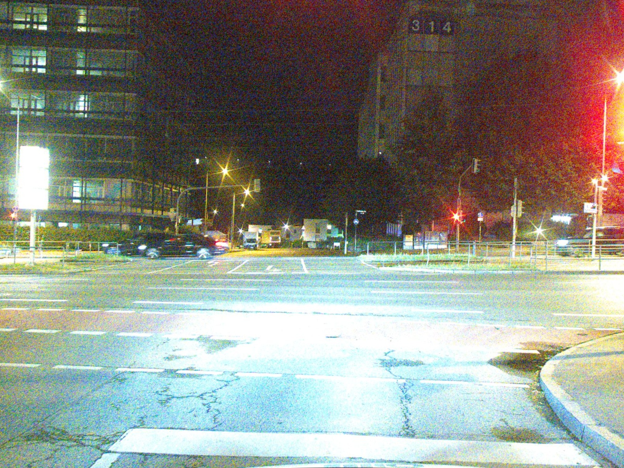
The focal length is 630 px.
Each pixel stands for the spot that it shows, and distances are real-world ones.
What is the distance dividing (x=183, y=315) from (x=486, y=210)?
49.4 metres

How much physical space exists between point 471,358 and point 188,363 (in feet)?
11.8

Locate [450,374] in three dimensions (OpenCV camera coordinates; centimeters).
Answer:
(160, 155, 722)

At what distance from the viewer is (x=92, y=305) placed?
13060 millimetres

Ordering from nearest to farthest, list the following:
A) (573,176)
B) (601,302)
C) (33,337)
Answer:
1. (33,337)
2. (601,302)
3. (573,176)

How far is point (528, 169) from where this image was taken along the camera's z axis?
51.0 meters

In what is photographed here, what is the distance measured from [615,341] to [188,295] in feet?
32.1

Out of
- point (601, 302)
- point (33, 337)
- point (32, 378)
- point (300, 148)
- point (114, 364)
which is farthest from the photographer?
point (300, 148)

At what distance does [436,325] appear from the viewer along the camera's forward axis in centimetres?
1113

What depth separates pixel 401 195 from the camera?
59.2 m

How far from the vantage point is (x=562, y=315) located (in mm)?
12767

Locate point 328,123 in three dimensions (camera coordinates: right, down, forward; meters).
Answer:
(0.84, -5.16, 30.89)

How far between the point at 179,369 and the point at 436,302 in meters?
8.65

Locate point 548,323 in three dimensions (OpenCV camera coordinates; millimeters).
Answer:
(4474, 1609, 11731)

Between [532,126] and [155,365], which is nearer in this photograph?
[155,365]

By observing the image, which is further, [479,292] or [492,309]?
[479,292]

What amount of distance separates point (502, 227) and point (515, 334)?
5179cm

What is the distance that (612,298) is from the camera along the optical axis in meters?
15.8

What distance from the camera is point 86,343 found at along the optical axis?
880 cm

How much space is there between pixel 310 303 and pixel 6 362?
7.47m

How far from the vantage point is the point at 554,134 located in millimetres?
51271

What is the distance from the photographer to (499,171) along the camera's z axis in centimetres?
5204
